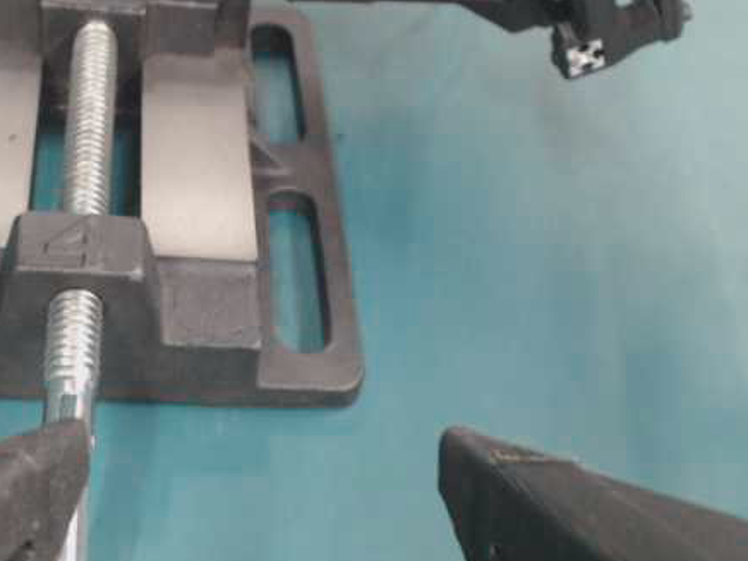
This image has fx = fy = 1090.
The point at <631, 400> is 0.0 centimetres above the table.
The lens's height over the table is 23.6 centimetres.
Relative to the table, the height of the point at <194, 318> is 2.5 centimetres.
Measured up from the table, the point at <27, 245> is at 4.9 centimetres.
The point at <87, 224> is 5.0 centimetres above the table.
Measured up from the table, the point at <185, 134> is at 2.7 centimetres.
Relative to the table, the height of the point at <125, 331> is 2.9 centimetres.
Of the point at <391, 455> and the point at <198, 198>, the point at <391, 455> is lower.
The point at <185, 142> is 2.7 centimetres above the table.
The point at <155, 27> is 3.8 centimetres above the table.
